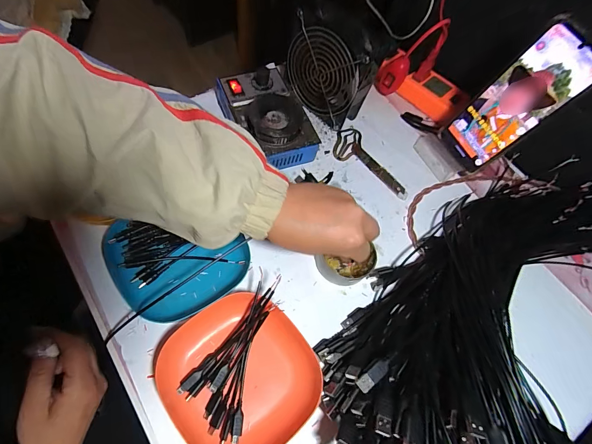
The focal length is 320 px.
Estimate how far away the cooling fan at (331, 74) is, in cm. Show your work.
Endpoints: (334, 6), (334, 130)
Actual span: about 16.9 cm
Span in the image = 130 - 6 = 124 px
Distance = focal length * actual span / span in the image = 320 * 16.9 / 124 = 43.6 cm
